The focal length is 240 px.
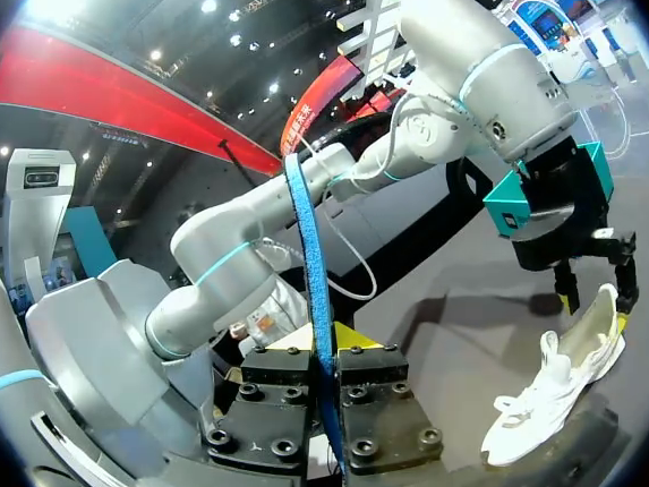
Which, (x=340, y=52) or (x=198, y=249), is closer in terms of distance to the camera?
(x=198, y=249)

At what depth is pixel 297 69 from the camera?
217.10 inches

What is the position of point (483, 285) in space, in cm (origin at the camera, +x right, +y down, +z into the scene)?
(43.8, 12.0, 55.4)

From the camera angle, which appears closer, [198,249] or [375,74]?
[198,249]

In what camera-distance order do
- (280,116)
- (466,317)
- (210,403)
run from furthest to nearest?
(280,116), (466,317), (210,403)

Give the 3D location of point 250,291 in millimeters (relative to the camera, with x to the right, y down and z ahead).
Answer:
(-118, 78, 369)

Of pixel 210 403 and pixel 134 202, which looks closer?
pixel 210 403

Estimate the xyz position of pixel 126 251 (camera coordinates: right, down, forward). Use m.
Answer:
(-6.383, 0.322, 5.804)

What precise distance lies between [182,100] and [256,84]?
206.3 centimetres

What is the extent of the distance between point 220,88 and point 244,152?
89.41 inches

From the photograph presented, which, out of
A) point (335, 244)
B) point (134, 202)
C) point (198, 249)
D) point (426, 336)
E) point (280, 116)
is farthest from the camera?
point (280, 116)

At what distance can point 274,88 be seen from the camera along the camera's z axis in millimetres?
5704

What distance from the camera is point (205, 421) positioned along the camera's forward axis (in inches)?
15.29

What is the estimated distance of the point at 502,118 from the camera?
0.13 meters

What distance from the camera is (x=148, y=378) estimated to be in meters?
0.26

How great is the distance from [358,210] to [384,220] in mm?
310

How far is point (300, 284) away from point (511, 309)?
2.42 m

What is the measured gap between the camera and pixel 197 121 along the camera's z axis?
4767 mm

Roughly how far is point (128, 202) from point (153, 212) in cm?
97.6

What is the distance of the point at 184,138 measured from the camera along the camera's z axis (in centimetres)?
483.7

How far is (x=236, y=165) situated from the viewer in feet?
21.21

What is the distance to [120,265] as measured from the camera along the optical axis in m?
0.39

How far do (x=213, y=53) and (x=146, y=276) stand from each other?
5617 millimetres
